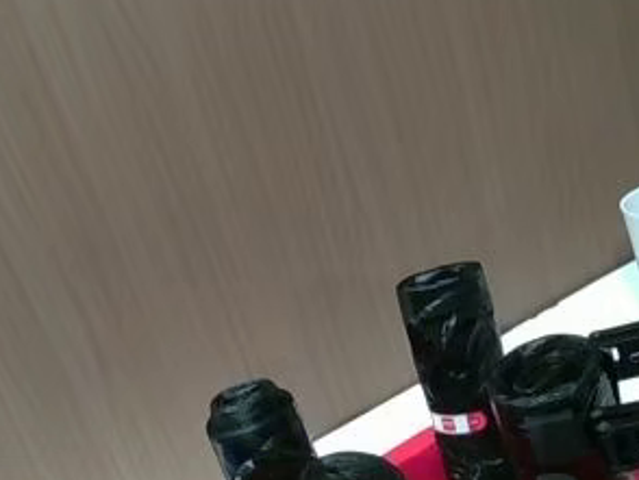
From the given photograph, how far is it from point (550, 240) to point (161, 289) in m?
0.330

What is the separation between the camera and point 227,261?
0.582 m

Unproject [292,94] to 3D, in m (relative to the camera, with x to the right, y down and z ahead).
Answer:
(-0.018, -0.099, 0.580)

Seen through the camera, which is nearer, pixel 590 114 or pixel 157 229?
pixel 157 229

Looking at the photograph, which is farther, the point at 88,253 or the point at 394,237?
the point at 394,237

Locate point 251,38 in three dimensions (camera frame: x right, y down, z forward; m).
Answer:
(-0.045, -0.132, 0.560)

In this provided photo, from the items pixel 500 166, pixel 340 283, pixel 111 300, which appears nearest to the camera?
pixel 111 300

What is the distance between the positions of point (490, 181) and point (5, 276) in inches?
14.28

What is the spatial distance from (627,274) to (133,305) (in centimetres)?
42.4

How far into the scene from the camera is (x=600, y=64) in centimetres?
69.5

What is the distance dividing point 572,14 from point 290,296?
317 mm

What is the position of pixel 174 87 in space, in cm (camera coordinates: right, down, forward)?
(-9.2, -9.7, 54.4)

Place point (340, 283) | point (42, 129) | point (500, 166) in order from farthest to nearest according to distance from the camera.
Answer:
1. point (500, 166)
2. point (340, 283)
3. point (42, 129)

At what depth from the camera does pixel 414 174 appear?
0.636 metres

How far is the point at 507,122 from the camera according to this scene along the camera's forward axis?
0.666 metres

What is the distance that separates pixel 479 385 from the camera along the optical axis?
435mm

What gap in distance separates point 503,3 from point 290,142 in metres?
0.201

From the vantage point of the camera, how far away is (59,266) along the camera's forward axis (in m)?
0.532

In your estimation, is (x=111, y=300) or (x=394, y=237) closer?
(x=111, y=300)

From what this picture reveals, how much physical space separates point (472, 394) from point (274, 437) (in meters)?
0.113

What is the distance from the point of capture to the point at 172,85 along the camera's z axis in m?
0.543

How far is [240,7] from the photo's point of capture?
55.3 cm

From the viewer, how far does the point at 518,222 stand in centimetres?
68.9
